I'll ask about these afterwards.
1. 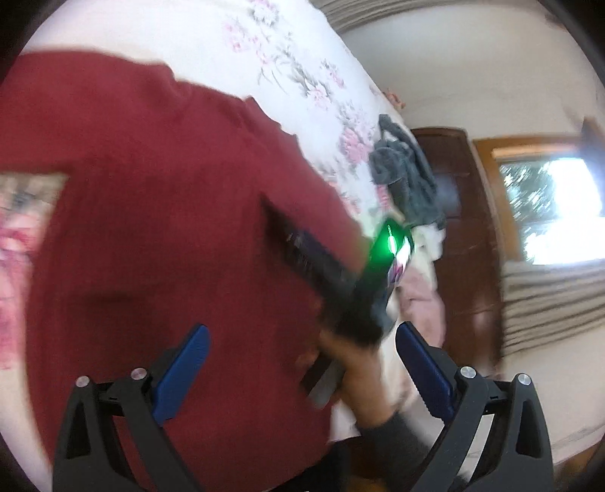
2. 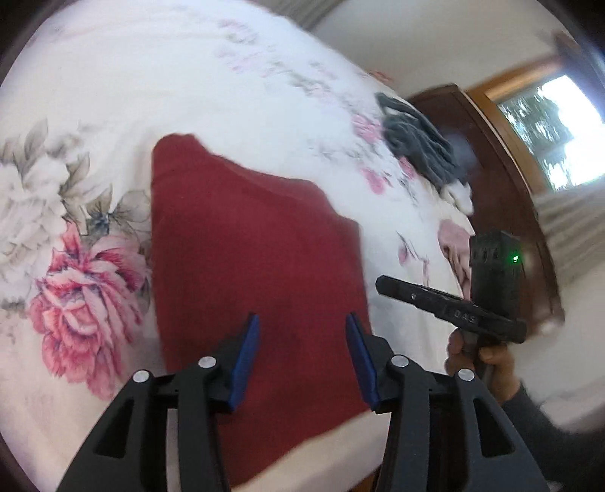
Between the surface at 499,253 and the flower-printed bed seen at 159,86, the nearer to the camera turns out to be the surface at 499,253.
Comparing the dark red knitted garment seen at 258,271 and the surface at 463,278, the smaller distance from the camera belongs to the dark red knitted garment seen at 258,271.
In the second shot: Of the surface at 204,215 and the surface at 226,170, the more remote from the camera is the surface at 226,170.
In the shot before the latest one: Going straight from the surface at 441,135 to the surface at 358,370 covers 1744mm.
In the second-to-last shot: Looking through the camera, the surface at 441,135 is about 1281mm away.
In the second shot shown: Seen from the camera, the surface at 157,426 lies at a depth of 48mm.
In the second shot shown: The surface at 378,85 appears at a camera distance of 1037mm.
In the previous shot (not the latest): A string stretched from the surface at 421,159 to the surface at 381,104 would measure 414mm.
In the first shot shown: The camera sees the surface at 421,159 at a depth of 895mm.
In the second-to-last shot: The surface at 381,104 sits 1008mm from the camera.
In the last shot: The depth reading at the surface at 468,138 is 1043mm.
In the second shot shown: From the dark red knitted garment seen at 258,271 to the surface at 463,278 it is 809mm.
